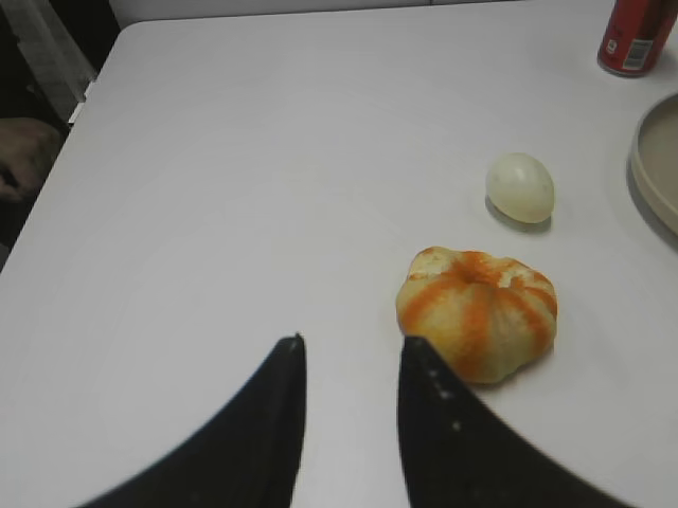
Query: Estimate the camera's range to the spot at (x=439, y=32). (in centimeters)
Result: 56.7 centimeters
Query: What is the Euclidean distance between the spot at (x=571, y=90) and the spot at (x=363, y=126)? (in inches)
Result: 7.8 inches
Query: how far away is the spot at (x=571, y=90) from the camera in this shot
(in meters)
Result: 0.490 meters
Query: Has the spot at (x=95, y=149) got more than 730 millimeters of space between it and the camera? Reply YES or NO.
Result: NO
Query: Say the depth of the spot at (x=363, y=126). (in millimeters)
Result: 480 millimeters
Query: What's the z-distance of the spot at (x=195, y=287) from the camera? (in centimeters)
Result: 38.3 centimeters
